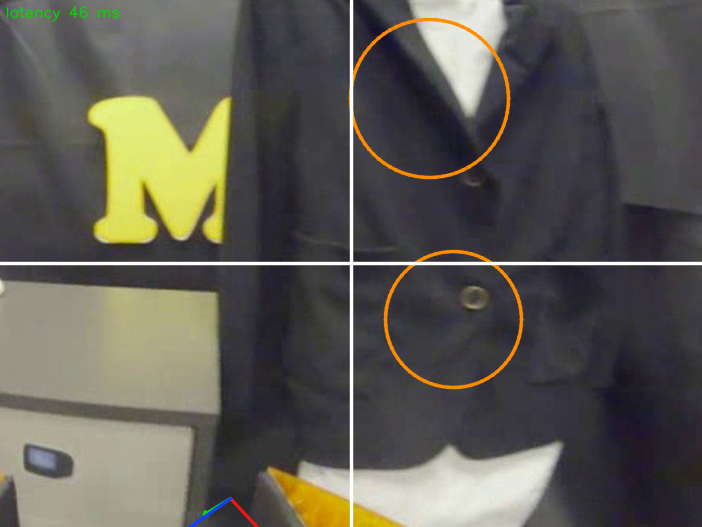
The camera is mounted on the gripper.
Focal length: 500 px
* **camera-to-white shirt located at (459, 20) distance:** 45.6 cm
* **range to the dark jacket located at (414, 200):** 46.1 cm
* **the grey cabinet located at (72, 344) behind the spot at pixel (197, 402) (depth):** 5.5 cm
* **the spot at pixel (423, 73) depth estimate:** 43.5 cm
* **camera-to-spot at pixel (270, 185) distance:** 46.8 cm
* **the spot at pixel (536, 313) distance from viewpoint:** 50.8 cm
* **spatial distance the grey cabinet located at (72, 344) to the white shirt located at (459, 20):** 54.0 cm
